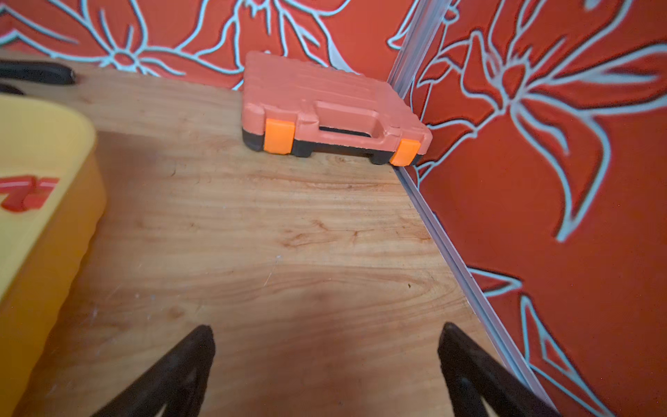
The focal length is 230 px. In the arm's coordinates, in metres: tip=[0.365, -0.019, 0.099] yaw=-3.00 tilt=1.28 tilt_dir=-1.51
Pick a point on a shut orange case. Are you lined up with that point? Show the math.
Shut orange case: pixel (335, 108)
Where the gripper would land if lowered straight down: (289, 385)
Offset right in the picture ≈ 0.019 m
Offset up in the picture ≈ 0.291 m
Picture right, in the arm's axes = (cos(yaw), sin(yaw)) = (cos(-3.00), sin(-3.00)) = (-0.990, -0.141)
Picture up, in the arm's axes = (-sin(yaw), cos(yaw)) = (0.141, -0.990)
Move = offset right × picture right + offset up × picture up = 0.019 × (-0.990, -0.141) + 0.291 × (0.141, -0.990) = (0.022, -0.291) m
Target = tip + move = (0.365, -0.019) + (0.022, -0.291) = (0.387, -0.310) m
Length of the move = √(0.022² + (-0.291)²) = 0.292 m
Lined up (within 0.02 m)? 0.292 ≥ 0.02, so no
